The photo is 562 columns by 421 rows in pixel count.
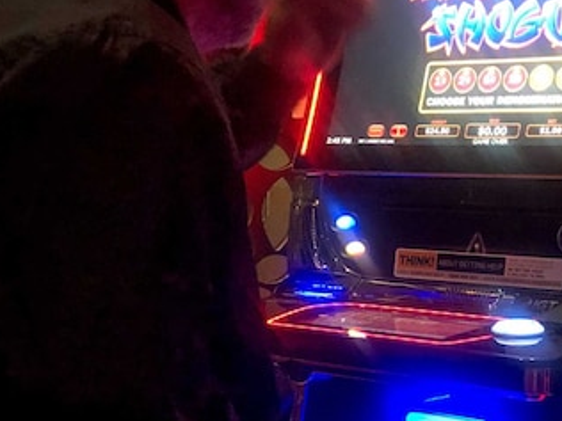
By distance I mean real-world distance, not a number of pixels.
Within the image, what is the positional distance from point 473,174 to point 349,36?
13.7 inches

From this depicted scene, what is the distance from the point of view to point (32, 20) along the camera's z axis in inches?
31.4

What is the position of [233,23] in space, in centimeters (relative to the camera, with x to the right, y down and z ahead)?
(-5, -22, 119)

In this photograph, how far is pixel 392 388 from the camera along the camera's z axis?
53.4 inches

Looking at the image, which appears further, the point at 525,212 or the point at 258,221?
the point at 258,221

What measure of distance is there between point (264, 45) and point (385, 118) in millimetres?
208

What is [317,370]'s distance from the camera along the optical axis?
4.19 ft

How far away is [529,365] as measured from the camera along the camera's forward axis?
1051 mm

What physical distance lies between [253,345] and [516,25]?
70 cm

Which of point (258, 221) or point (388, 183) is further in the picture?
point (258, 221)

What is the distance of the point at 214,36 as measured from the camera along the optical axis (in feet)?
3.94

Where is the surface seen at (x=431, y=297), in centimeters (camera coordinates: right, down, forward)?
(20, 12, 135)

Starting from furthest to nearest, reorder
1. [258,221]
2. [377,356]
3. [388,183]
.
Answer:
[258,221], [388,183], [377,356]

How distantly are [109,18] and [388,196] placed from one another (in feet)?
2.37

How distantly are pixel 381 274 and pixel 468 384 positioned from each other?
328 millimetres

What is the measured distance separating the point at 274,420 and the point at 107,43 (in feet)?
1.38

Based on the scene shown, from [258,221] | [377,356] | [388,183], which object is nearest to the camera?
[377,356]

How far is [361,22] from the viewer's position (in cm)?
154

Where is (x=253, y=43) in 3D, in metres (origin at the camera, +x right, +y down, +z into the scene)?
(-0.04, -0.26, 1.60)

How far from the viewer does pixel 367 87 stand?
1.51 metres

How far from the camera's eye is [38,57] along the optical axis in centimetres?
77

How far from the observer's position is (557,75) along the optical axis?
51.6 inches

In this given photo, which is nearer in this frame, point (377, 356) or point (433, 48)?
point (377, 356)
